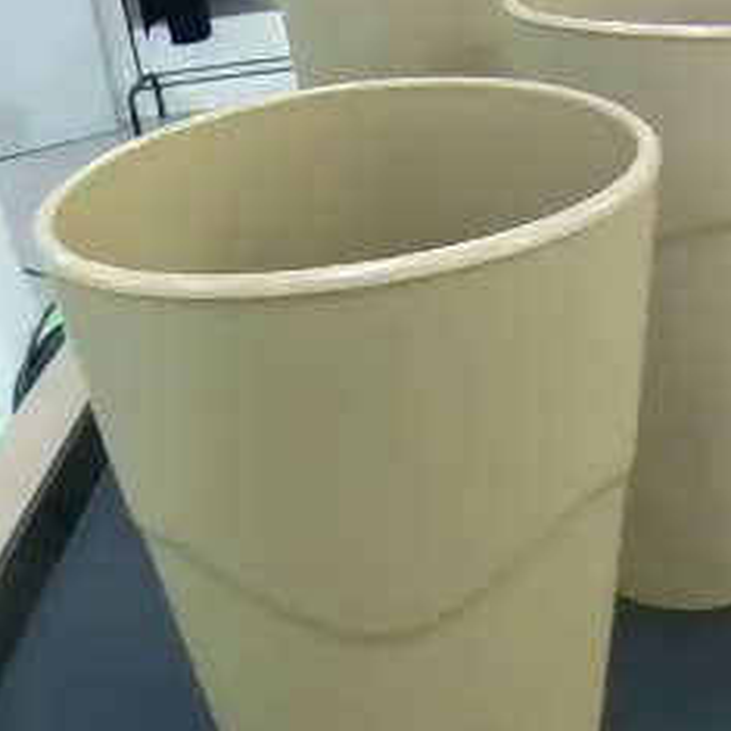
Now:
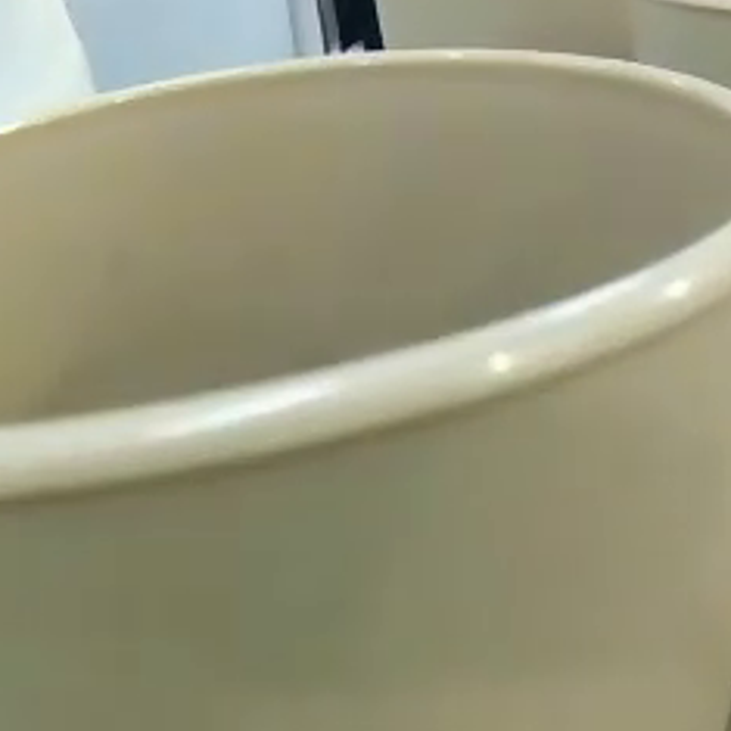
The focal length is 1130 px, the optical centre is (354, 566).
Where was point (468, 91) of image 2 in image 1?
[453, 102]
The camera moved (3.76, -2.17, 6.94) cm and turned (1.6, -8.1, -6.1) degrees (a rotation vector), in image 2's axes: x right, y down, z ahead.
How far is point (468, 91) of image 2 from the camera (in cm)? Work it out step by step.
Match in image 1: (453, 102)
Lens distortion: too large to triangulate
Estimated depth ≈ 10.3 cm
